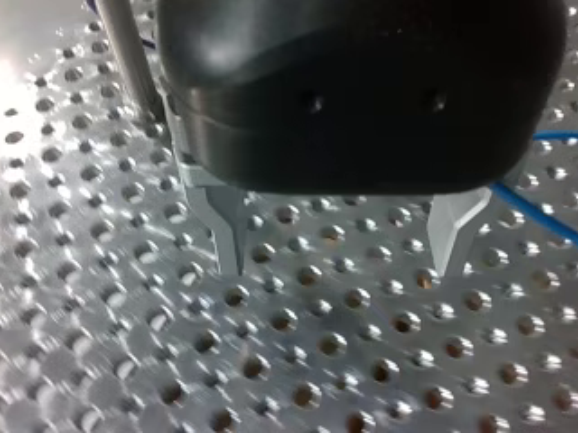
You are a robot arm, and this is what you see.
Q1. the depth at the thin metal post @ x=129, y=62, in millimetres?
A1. roughly 216 mm

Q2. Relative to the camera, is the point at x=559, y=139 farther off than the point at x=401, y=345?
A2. yes

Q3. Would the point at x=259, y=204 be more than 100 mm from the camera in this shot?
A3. yes

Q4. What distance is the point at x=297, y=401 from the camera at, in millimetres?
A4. roughly 185 mm

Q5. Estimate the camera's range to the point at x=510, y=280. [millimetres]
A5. roughly 207 mm

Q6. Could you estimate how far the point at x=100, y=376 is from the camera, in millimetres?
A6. roughly 190 mm

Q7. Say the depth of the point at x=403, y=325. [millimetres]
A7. roughly 200 mm

